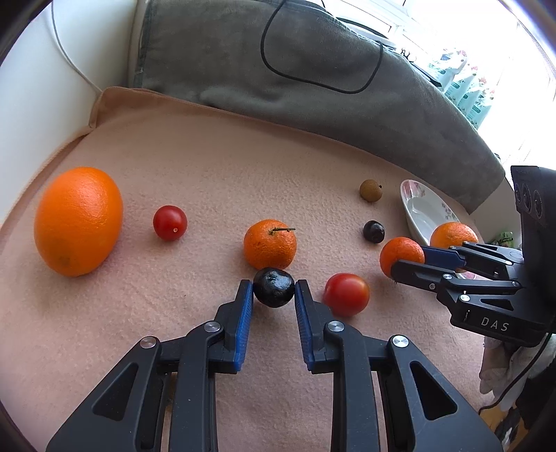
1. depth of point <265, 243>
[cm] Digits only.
13.5
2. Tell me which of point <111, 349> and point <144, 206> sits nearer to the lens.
point <111, 349>
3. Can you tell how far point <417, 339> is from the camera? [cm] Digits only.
14.0
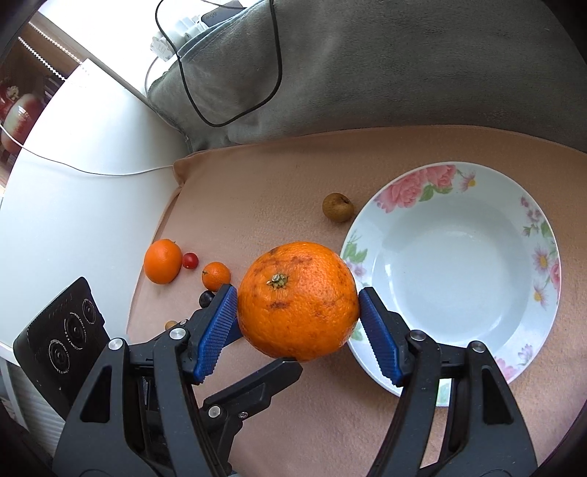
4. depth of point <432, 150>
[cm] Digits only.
18.1
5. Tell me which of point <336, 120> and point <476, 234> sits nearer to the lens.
point <476, 234>
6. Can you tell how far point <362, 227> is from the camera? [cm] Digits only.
17.2
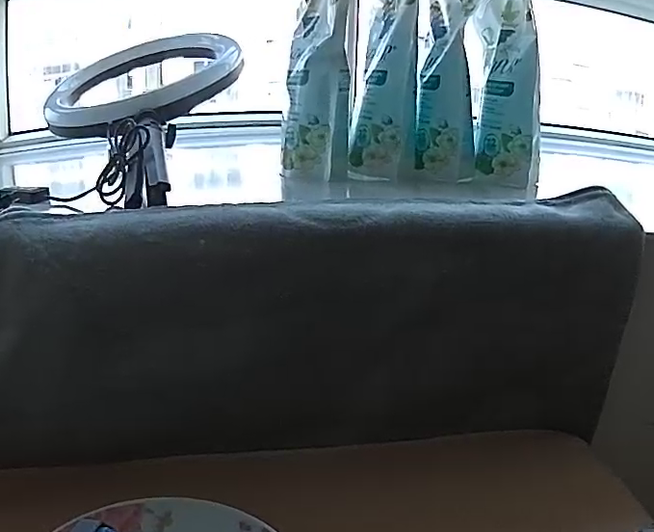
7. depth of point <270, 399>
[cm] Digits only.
40.4
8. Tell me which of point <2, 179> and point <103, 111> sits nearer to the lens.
point <103, 111>
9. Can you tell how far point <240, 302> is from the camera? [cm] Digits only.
37.7
